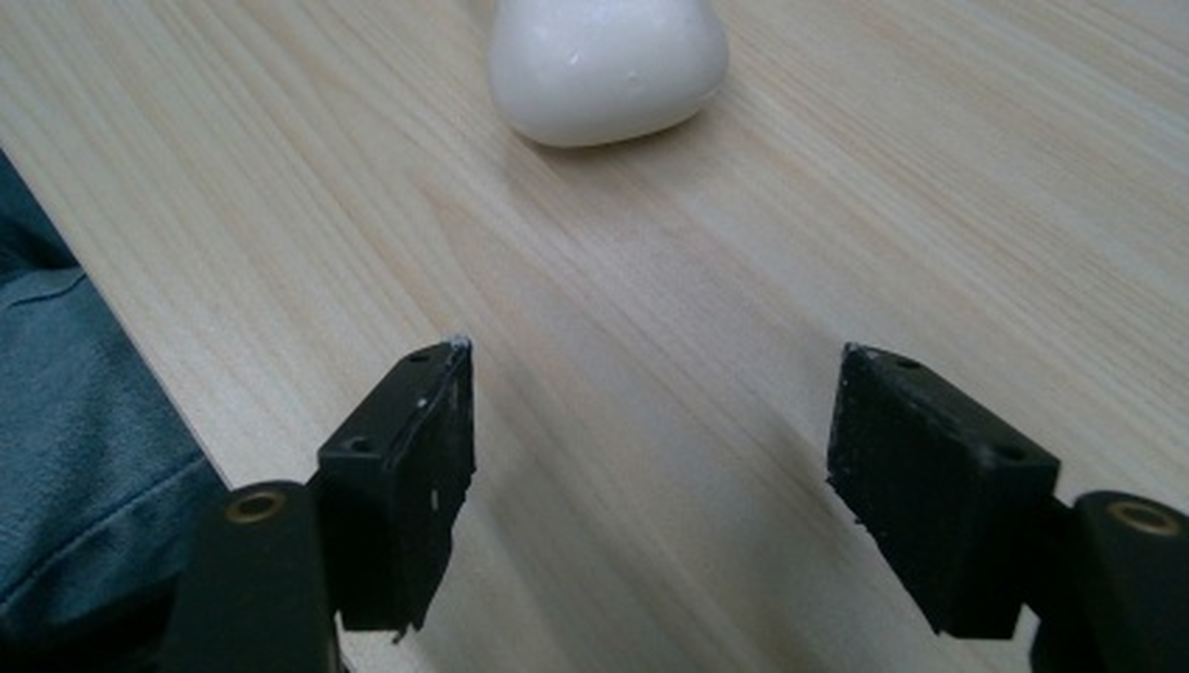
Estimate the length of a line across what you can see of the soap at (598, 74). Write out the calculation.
Physical size ≈ 5.0 cm
Endpoints: (489, 74), (724, 74)
Size in the image = 724 − 489 = 235 px
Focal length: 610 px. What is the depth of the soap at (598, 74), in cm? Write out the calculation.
Depth = focal length × physical size ÷ size in the image = 610 × 5.0 ÷ 235 = 13.0 cm
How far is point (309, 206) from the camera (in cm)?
14.2
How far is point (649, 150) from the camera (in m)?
0.145
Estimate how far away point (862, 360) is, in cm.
8.6
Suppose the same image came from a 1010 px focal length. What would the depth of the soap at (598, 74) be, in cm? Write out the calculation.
Depth = focal length × physical size ÷ size in the image = 1010 × 5.0 ÷ 235 = 21.5 cm
